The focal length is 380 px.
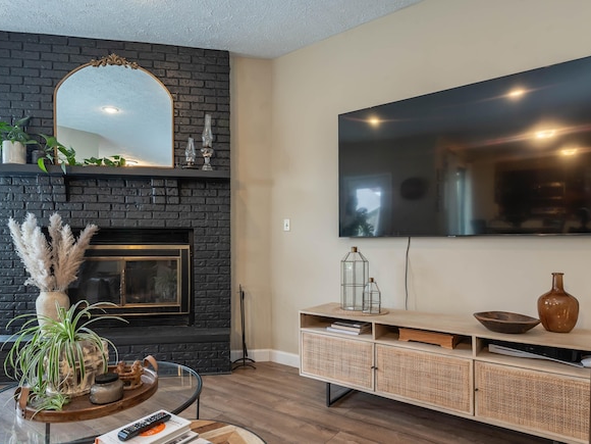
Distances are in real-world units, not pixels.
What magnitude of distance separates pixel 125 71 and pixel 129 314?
2011 millimetres

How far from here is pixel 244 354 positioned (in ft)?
10.8

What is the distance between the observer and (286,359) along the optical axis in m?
3.26

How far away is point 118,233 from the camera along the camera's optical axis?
3.24m

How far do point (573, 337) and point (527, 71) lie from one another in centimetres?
139

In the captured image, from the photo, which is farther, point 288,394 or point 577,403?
point 288,394

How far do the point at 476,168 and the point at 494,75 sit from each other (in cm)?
59

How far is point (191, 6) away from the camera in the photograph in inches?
105

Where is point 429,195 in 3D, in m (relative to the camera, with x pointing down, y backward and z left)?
(-0.17, -2.41, -0.84)

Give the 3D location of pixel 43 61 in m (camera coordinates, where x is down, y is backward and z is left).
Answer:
(-1.27, -3.06, 2.01)

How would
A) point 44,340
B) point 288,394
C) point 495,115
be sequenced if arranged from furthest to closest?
point 288,394, point 495,115, point 44,340

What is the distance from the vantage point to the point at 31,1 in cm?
260

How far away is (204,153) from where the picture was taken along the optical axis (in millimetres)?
3144

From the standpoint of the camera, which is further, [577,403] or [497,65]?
[497,65]

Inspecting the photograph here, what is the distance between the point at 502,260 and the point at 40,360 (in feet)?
7.67

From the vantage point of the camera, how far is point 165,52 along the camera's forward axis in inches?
127

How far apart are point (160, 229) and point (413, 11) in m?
2.54

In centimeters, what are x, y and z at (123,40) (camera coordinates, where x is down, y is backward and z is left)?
(-149, -316, 141)

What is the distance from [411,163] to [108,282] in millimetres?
2583

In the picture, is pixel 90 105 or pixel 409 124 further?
pixel 90 105

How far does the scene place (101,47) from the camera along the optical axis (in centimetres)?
314

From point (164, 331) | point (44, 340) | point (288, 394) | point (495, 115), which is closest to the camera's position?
point (44, 340)

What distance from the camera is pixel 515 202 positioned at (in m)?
2.12
